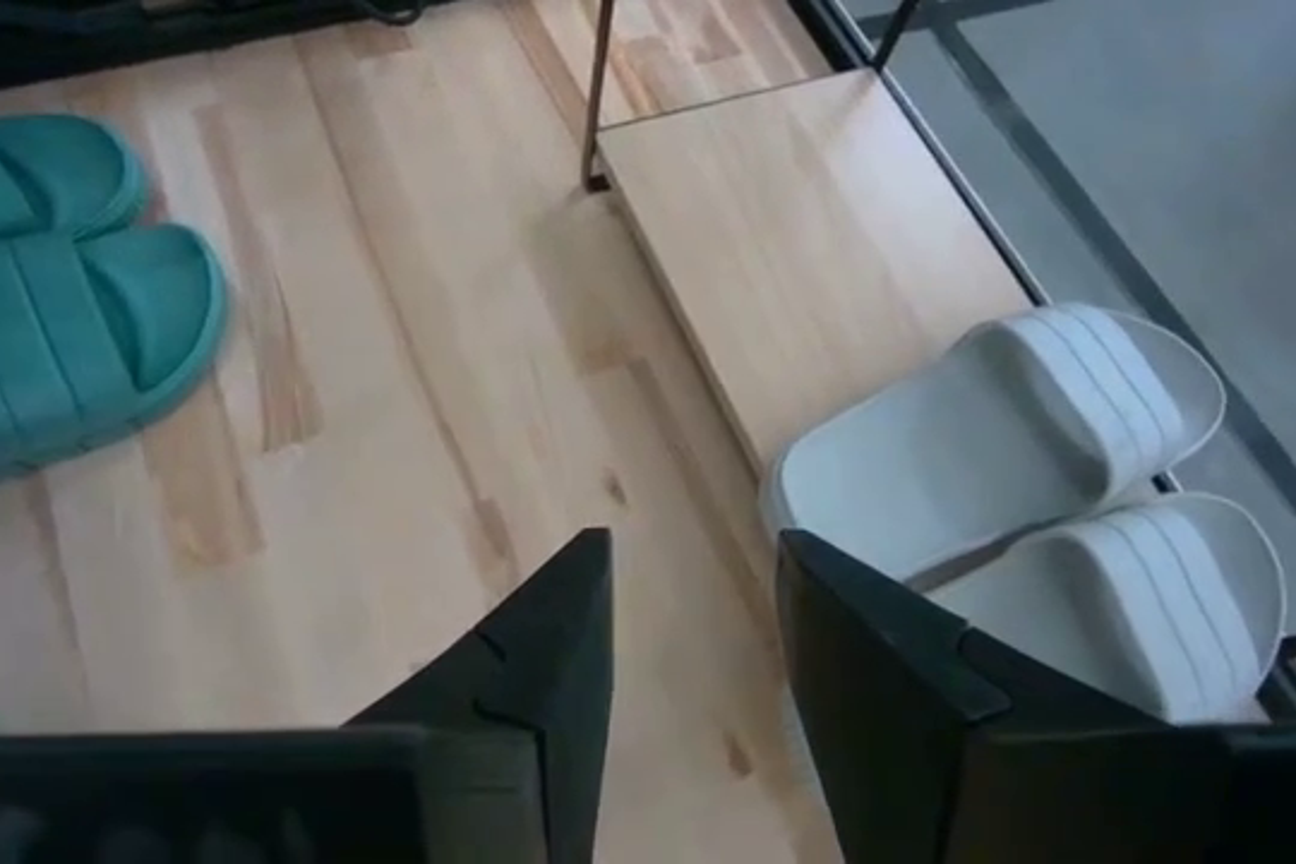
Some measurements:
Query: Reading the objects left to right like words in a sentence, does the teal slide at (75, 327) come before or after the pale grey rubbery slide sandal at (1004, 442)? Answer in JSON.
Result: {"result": "before"}
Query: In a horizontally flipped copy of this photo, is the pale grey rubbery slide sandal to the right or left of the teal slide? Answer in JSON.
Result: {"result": "left"}
